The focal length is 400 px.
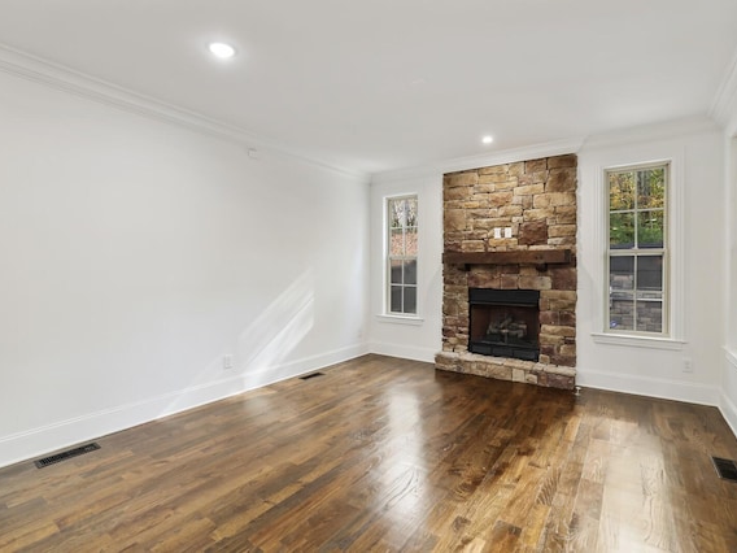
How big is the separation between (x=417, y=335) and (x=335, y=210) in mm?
2089

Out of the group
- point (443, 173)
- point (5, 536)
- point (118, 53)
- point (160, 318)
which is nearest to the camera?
point (5, 536)

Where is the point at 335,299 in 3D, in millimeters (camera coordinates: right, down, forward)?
(-450, 315, 5557)

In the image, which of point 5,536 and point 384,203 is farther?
point 384,203

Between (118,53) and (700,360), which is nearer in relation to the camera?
(118,53)

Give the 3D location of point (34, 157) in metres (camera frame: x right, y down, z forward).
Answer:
(-2.34, -0.83, 2.90)

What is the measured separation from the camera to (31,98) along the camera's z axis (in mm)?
2886

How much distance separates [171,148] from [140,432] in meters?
2.45

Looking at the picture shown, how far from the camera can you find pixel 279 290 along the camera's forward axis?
4749 millimetres

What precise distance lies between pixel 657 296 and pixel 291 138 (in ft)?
13.8

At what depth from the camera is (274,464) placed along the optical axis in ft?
8.93

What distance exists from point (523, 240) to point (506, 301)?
78 centimetres

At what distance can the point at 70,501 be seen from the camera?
2.33 meters

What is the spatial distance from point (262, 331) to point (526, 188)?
11.5ft

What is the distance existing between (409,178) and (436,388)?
2975mm

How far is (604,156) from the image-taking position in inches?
167

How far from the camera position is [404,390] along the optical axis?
4290 millimetres

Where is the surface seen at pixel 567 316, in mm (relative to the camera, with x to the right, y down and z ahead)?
(2262, 450, 4465)

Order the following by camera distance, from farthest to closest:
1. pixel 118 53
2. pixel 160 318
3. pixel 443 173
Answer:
1. pixel 443 173
2. pixel 160 318
3. pixel 118 53

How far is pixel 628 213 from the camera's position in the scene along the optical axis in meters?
4.22

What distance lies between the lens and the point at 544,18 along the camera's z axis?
225 cm

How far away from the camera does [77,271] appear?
10.2ft
